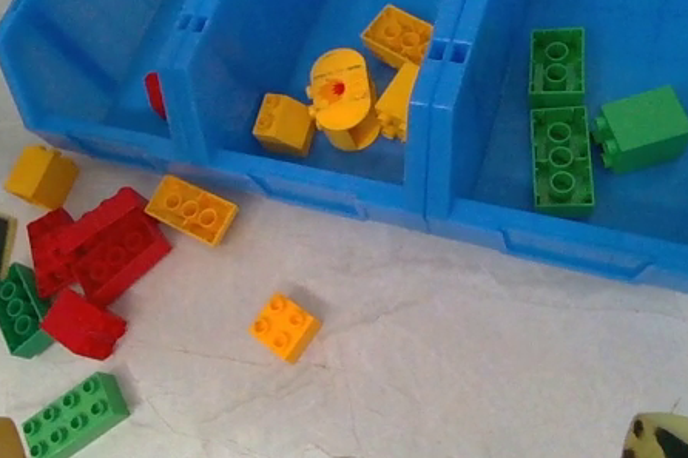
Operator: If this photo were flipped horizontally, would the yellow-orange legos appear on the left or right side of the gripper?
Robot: left
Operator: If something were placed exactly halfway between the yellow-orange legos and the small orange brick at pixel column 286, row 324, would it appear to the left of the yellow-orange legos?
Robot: yes
